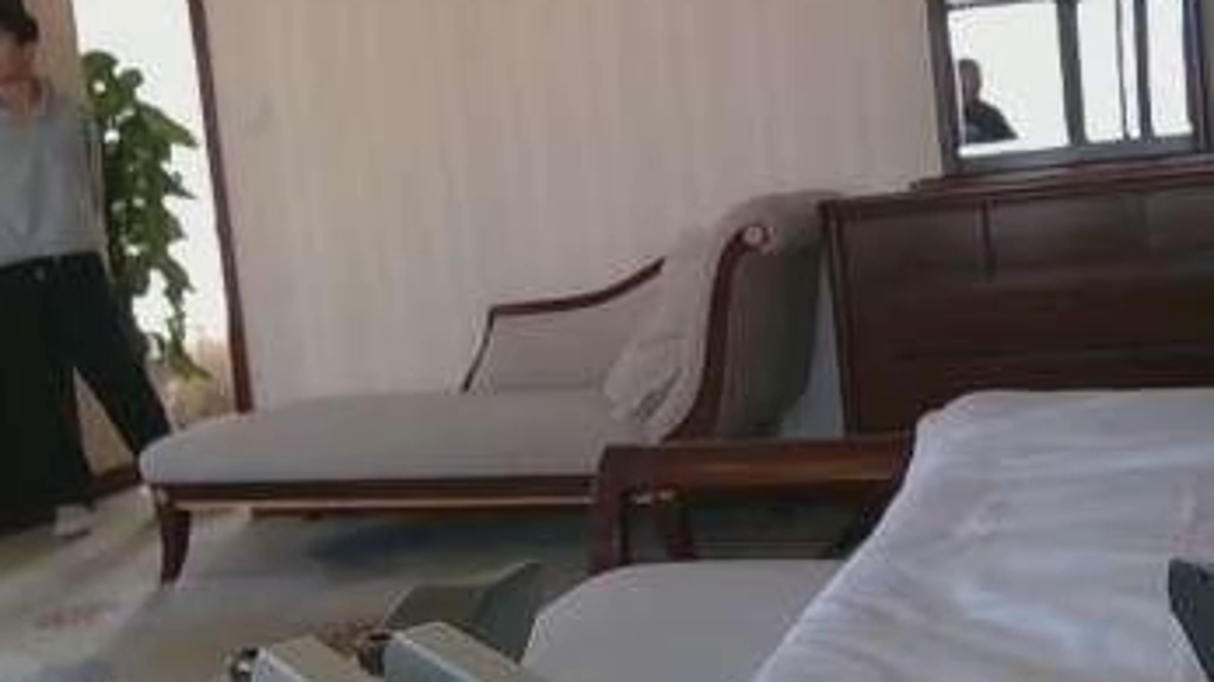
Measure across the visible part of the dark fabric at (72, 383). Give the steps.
Actual span ≈ 45.3 cm
Opposite edges: (0, 390), (146, 377)
Span in the image = √((146 - 0)² + (390 - 377)²) = 147 px
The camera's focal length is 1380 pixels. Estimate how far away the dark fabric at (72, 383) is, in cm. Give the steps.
Depth = focal length · actual span / span in the image = 1380 · 45.3 / 147 = 425.3 cm
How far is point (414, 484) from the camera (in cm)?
349.4
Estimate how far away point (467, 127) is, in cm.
418.4
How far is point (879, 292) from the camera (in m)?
3.350
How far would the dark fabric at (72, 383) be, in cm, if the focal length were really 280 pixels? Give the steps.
Depth = focal length · actual span / span in the image = 280 · 45.3 / 147 = 86.3 cm
